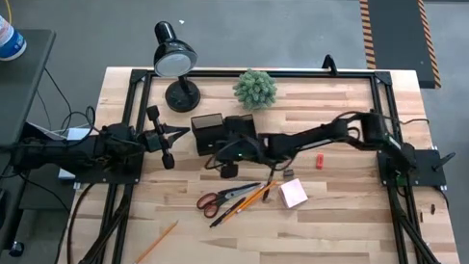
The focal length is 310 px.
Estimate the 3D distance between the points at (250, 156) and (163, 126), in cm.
26.5
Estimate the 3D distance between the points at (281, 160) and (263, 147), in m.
0.06
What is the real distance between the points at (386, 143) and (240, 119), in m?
0.42
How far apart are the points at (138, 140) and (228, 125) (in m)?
0.26
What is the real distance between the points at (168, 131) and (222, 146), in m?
0.17
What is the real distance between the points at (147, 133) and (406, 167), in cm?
74.0
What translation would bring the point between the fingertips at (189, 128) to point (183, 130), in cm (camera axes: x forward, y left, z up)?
-0.7, 1.6, -0.6
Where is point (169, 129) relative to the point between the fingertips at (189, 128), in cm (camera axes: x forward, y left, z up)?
-2.9, 4.9, -0.2
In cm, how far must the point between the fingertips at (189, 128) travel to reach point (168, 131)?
6.5
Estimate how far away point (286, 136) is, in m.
0.81
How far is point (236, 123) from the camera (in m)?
0.92
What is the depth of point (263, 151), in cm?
81.7
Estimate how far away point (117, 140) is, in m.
0.78
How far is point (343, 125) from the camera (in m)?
0.72
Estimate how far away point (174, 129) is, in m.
0.89
